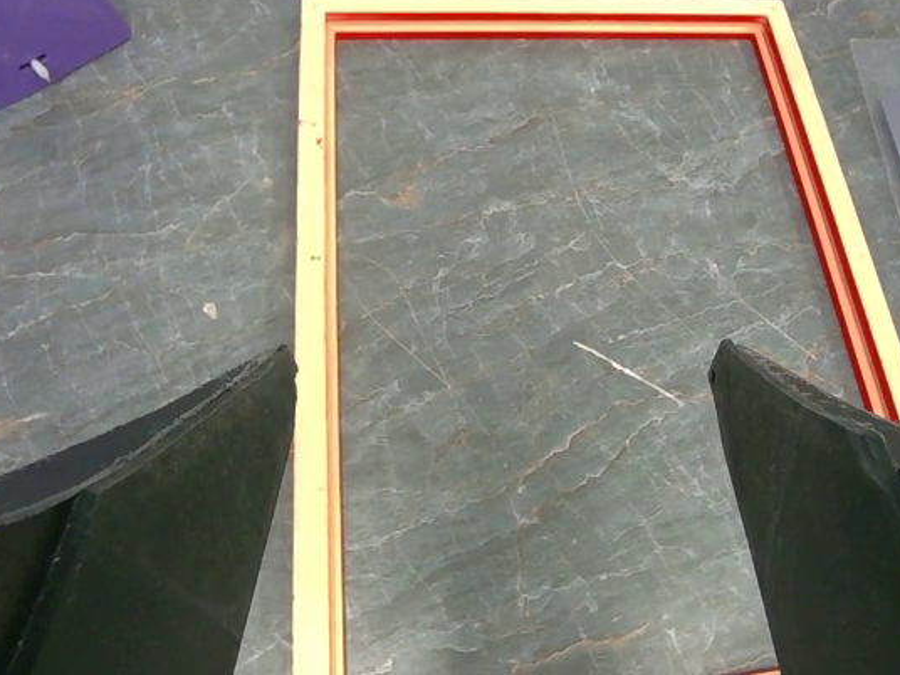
Please tell me the depth of the pane at (570, 204) as seen from the camera.
Answer: 45.0cm
Tell me whether the pane at (570, 204) sits left of the fingers. True or false?
Answer: False
